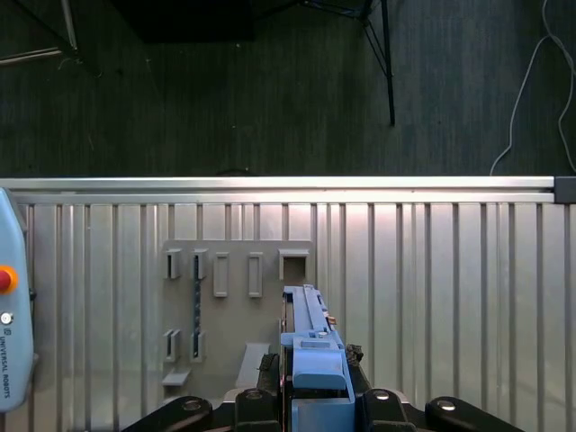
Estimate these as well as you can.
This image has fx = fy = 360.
distance camera the grey slotted fixture at column 226, row 289
Use centimetres. Round it.
about 48cm
When you look at this picture and think about how far things are from the camera, which would you say is nearer, the point at column 229, row 99 or the table at column 450, row 298?
the table at column 450, row 298
please estimate depth for the point at column 203, row 114
Use centimetres. Round it.
about 132cm
How much more distant than the disk at column 310, row 337 is the point at column 248, row 101? Use centimetres. Round it.
about 117cm
From where the camera is, is the point at column 487, row 383 the more distant one compared to the point at column 243, row 116?
no
Check whether the distance from the camera to the point at column 439, row 77 is below 200cm.
yes
How far is the point at column 396, row 286 from where the picture was taken? Use centimetres. Round it.
about 50cm
